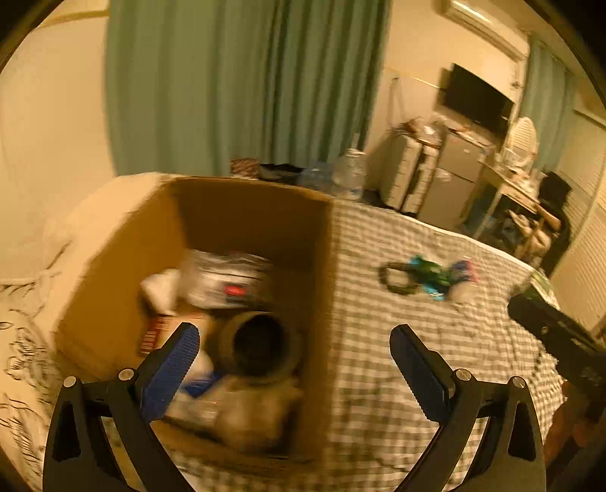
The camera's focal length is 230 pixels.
Operator: Report the point-to-point distance between the bed at pixel (378,340) and the cardboard box at pixel (242,211). (Unit: m) Return JSON.
Robot: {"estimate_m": 0.250}
Operator: Report the point-to-point distance between the dark cup at pixel (260,342) and pixel (133,245). (Unit: m) Return JSON.
Robot: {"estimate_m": 0.178}
Operator: Report the point-to-point distance between pixel (323,136) and pixel (317,87). (Unit: m) Return JSON.
Robot: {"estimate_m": 0.451}
Operator: Report the point-to-point distance between pixel (389,279) and pixel (345,138). (Unit: m) Return JSON.
Robot: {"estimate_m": 1.798}
Operator: Report the point-to-point distance between pixel (126,173) and pixel (409,100). (Unit: m) Return JSON.
Robot: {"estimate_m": 1.947}
Operator: the cardboard box at pixel (242,211) vs the dark cup at pixel (260,342), which is further away
Return JSON.
Robot: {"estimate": "cardboard box"}
Operator: What distance separates pixel (126,173) from the camera (m)? Return JSON.
Robot: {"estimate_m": 0.616}
Operator: Is pixel (409,100) in front of the bed at pixel (378,340), as seen from the camera? Return JSON.
Robot: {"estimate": false}
